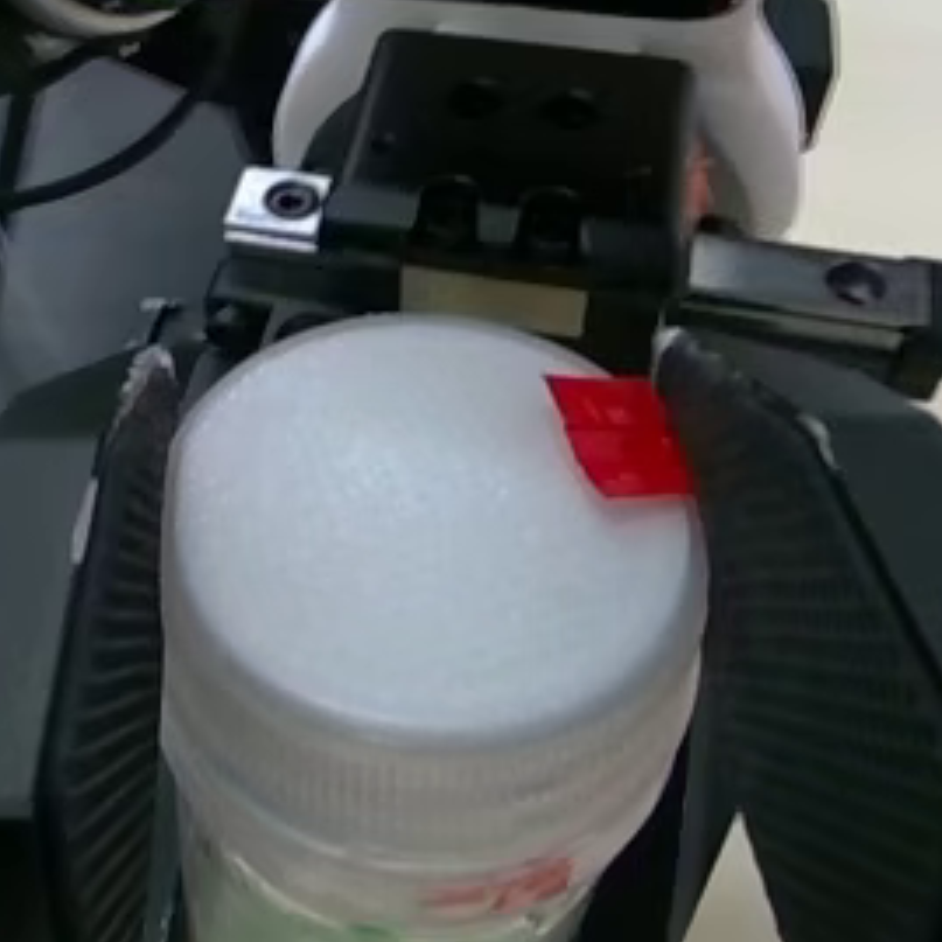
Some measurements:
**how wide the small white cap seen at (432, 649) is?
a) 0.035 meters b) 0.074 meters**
a)

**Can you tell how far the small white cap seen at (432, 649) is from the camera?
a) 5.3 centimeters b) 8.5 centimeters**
b)

